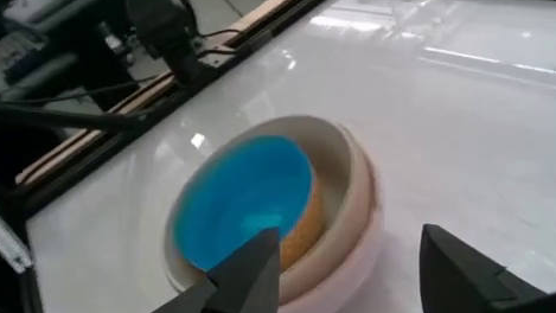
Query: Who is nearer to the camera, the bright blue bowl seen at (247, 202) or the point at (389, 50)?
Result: Between the bright blue bowl seen at (247, 202) and the point at (389, 50), the lens is nearest to the bright blue bowl seen at (247, 202).
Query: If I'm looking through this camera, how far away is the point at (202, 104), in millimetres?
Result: Along the camera's viewing axis, the point at (202, 104) is 672 millimetres out.
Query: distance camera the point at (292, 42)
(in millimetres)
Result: The point at (292, 42) sits 712 millimetres from the camera.
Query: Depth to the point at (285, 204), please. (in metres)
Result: From where the picture was taken, the point at (285, 204) is about 0.30 metres away.
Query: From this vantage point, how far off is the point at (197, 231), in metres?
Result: The camera sees the point at (197, 231) at a depth of 0.31 metres.
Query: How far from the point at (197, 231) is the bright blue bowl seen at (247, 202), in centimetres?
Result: As the crow flies, the bright blue bowl seen at (247, 202) to the point at (197, 231) is 5 centimetres.
